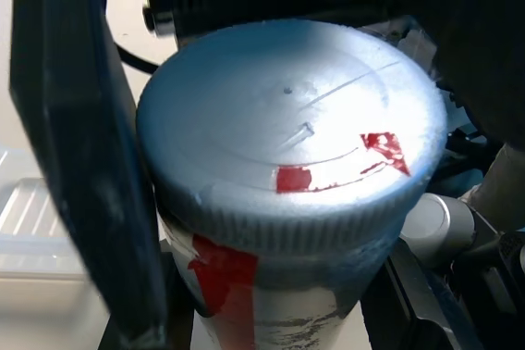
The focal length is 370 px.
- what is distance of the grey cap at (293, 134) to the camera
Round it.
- 7 centimetres
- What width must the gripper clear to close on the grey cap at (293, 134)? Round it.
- 6 centimetres
